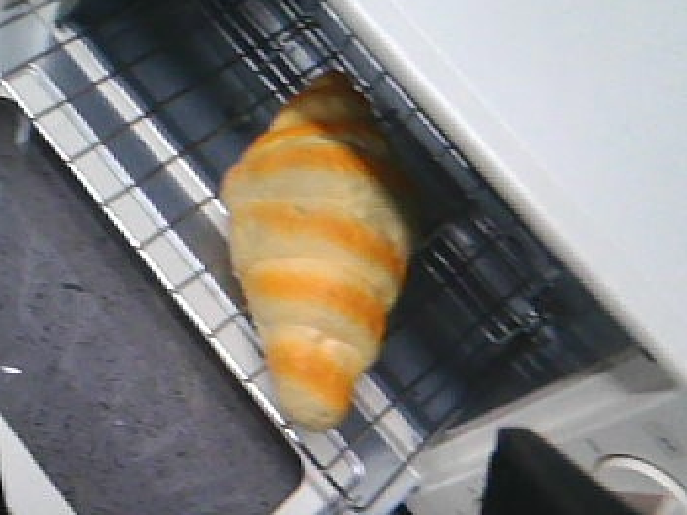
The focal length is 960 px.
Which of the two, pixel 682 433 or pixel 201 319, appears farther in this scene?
pixel 201 319

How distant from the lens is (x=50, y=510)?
35.9cm

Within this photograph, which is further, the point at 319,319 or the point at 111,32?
the point at 111,32

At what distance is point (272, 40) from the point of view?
505 millimetres

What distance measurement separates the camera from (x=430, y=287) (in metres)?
0.48

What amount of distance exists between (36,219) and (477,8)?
231 millimetres

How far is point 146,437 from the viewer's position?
42.3 centimetres

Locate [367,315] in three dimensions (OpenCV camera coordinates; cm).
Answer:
(0.9, 2.2, 36.0)

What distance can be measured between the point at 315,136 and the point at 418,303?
132 millimetres

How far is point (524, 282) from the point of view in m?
0.50

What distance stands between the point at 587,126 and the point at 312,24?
9.09 inches

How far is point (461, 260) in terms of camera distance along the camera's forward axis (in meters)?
0.50

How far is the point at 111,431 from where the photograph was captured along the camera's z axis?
0.42 meters

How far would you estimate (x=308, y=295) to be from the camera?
355mm

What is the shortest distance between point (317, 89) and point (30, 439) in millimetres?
191

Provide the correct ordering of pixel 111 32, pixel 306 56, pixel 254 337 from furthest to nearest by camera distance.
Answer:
pixel 306 56, pixel 111 32, pixel 254 337

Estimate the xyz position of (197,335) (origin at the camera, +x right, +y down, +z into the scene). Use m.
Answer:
(-0.069, 0.037, 0.455)
